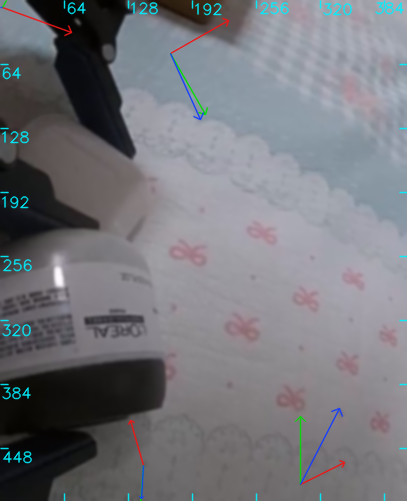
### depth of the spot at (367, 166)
roughly 26.3 centimetres

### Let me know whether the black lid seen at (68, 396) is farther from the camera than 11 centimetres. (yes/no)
no

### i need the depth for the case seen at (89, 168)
roughly 14.6 centimetres

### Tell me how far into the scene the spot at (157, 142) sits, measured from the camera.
roughly 18.5 centimetres

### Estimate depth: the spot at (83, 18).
roughly 12.7 centimetres

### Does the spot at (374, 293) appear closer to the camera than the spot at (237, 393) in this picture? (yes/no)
no

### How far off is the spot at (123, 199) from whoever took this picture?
roughly 14.9 centimetres

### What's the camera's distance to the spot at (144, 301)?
roughly 10.2 centimetres

